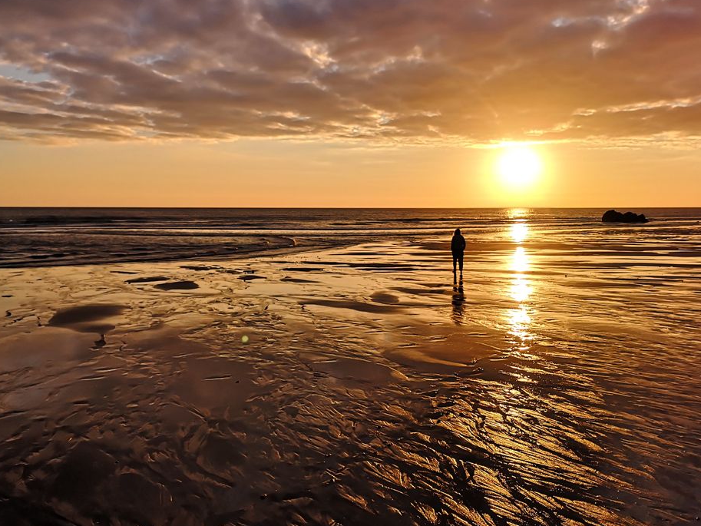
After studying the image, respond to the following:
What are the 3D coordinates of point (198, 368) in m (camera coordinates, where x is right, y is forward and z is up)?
(-2.76, 9.22, -1.93)

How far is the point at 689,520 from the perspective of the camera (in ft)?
14.3

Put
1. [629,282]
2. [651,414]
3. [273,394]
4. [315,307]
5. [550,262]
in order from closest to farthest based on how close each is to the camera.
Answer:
1. [651,414]
2. [273,394]
3. [315,307]
4. [629,282]
5. [550,262]

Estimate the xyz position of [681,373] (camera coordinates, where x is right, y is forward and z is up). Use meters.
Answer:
(5.70, 8.04, -1.91)

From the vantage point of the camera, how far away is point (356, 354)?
991cm

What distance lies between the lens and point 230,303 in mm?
15563

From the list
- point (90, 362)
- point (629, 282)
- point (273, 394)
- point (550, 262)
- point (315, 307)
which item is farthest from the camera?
point (550, 262)

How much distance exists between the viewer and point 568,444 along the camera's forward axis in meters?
5.84

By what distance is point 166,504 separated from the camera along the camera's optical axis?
16.6ft

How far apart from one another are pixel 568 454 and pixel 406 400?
2.49m

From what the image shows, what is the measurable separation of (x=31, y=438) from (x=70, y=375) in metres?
2.63

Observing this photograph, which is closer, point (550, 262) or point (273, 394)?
point (273, 394)

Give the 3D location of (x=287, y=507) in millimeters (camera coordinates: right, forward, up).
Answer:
(-600, 4879, -2387)

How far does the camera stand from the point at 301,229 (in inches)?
2958

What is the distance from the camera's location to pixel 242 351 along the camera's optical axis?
10.2 metres

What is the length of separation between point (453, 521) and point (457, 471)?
0.85 metres

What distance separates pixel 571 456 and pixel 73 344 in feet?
33.3

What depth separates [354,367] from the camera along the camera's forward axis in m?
9.09

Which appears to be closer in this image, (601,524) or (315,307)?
(601,524)

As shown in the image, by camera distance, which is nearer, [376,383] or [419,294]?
[376,383]

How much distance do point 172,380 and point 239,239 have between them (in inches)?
1740

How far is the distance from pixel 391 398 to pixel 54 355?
23.2ft

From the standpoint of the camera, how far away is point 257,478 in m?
5.41
